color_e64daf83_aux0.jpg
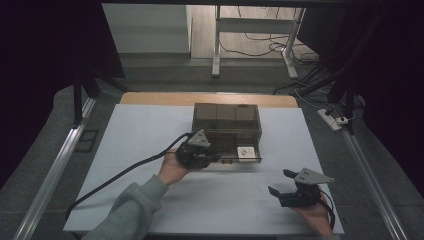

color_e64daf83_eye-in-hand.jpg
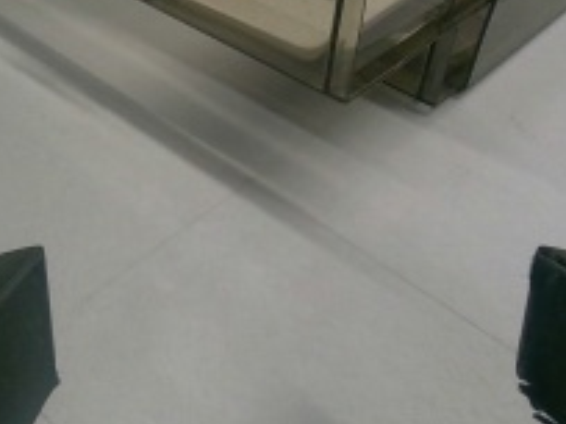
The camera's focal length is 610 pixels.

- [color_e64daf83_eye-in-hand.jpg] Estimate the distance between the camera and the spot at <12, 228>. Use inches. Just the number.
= 7.0
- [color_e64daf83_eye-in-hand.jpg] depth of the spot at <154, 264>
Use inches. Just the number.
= 6.8
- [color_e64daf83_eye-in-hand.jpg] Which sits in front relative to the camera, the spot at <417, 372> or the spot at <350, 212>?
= spot at <417, 372>
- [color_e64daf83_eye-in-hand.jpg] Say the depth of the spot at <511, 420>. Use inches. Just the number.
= 5.8
